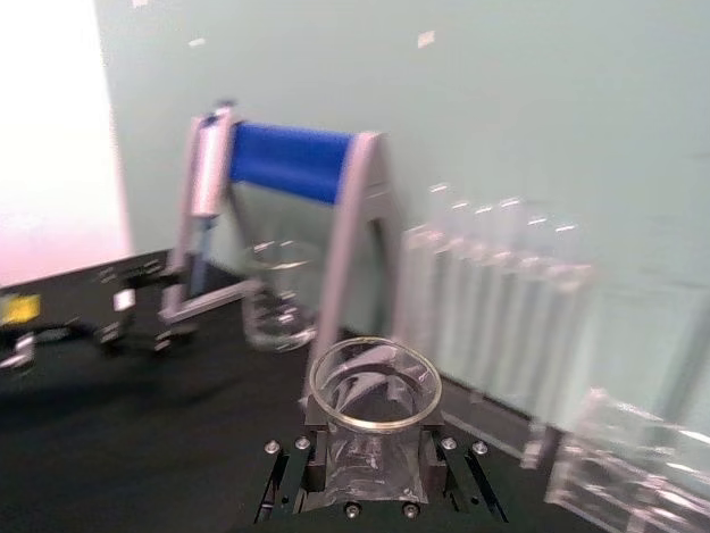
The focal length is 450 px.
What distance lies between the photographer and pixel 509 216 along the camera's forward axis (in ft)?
1.203

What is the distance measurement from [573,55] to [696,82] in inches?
3.45

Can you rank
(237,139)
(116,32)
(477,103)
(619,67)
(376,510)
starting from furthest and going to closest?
(116,32)
(237,139)
(477,103)
(619,67)
(376,510)

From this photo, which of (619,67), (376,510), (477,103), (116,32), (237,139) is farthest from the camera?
(116,32)

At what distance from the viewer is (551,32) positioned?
360 millimetres

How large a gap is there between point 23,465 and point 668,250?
1.821 feet

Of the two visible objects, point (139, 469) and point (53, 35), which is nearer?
point (139, 469)

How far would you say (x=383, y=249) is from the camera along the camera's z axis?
474 mm

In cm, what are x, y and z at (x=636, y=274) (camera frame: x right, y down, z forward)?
(23.0, 0.7, 36.4)

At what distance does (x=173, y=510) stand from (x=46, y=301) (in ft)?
0.656

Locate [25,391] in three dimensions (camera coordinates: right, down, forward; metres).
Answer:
(-0.344, 0.131, 0.460)

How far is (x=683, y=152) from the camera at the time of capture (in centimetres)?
32.3

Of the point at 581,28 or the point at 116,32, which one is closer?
the point at 581,28

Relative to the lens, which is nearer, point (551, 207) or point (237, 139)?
point (551, 207)

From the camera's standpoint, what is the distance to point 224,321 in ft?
2.038

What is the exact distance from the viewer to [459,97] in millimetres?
428

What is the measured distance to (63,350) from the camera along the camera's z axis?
0.533 metres

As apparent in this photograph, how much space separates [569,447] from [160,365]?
0.438 meters

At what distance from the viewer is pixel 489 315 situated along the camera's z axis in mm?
461

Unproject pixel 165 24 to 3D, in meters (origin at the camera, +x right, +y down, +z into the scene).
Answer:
(-0.312, -0.398, 0.727)

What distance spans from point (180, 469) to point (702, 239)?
1.477 feet

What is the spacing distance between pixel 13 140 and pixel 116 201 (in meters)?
0.225

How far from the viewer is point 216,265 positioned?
797 mm
